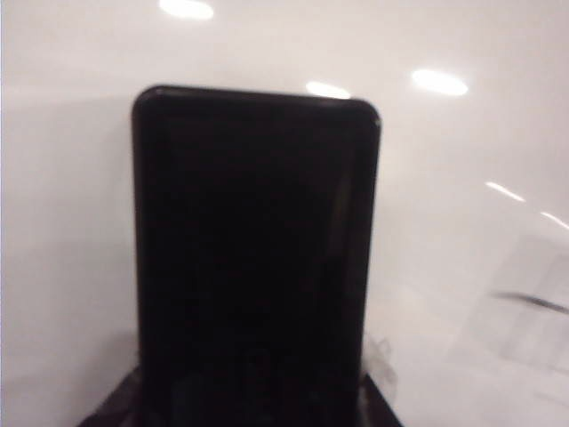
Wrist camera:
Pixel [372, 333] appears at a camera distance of 15.5 cm.
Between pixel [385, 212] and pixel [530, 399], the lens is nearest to pixel [385, 212].
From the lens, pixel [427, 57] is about 13.4 cm away.
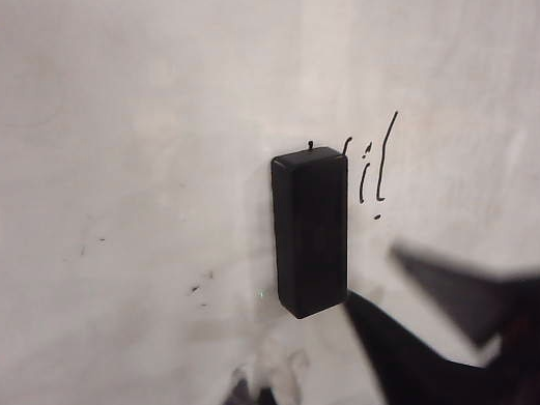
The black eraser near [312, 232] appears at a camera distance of 33.2 cm.
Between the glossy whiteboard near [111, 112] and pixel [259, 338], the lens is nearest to the glossy whiteboard near [111, 112].
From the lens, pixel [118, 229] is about 29.6 cm away.
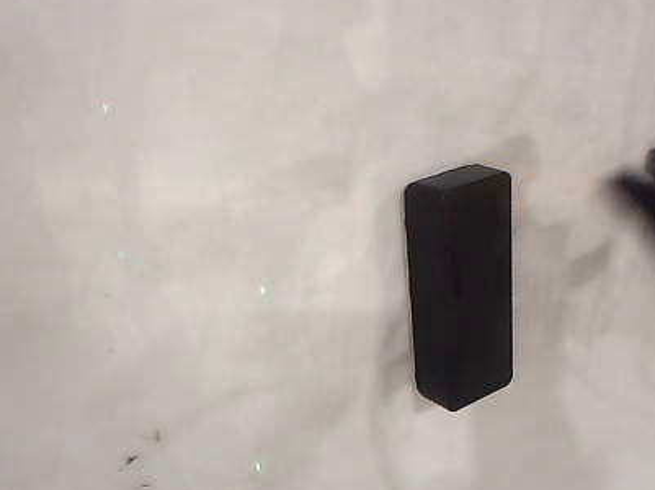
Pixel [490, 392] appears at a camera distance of 40.8 cm.
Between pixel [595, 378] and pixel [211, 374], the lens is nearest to pixel [211, 374].
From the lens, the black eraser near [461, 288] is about 37.0 cm away.
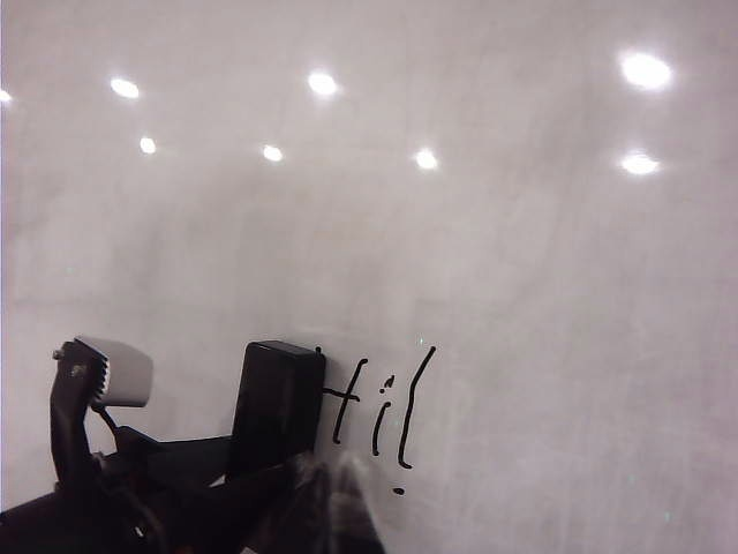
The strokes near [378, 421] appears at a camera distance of 32.2 cm.
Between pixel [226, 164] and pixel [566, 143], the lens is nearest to pixel [566, 143].
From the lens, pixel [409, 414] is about 31.3 cm away.
